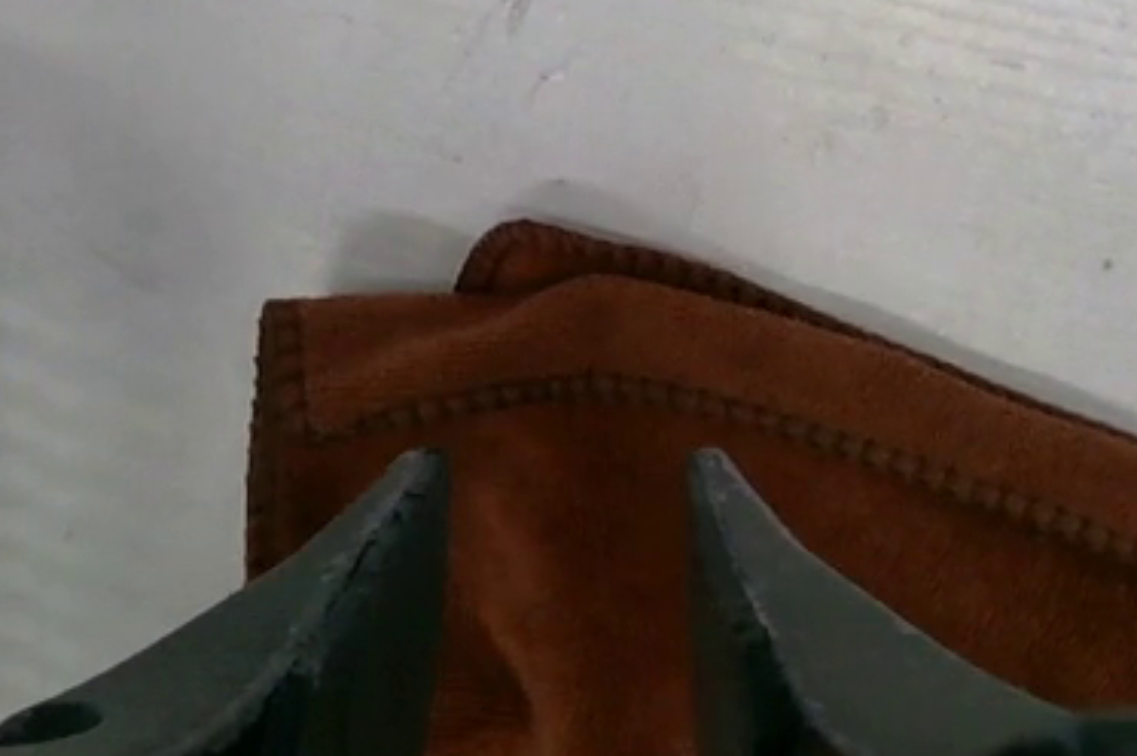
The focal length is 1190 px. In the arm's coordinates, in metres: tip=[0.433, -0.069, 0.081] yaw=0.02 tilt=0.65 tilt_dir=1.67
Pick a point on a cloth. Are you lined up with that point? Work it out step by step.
Cloth: pixel (1111, 571)
Where the gripper would land, going straight down: (599, 353)
Gap right in the picture ≈ 0.089 m
Gap up in the picture ≈ -0.039 m
Picture right, in the arm's axes = (cos(yaw), sin(yaw)) = (cos(0.02), sin(0.02)) = (1.000, 0.020)
Picture up, in the arm's axes = (-sin(yaw), cos(yaw)) = (-0.020, 1.000)
Move = gap right × picture right + gap up × picture up = 0.089 × (1.000, 0.020) + (-0.039) × (-0.020, 1.000) = (0.090, -0.037) m
Target = tip + move = (0.433, -0.069) + (0.090, -0.037) = (0.523, -0.106) m
Distance to move = √(0.090² + (-0.037)²) = 0.097 m
Lined up (within 0.02 m)? 0.097 ≥ 0.02, so no
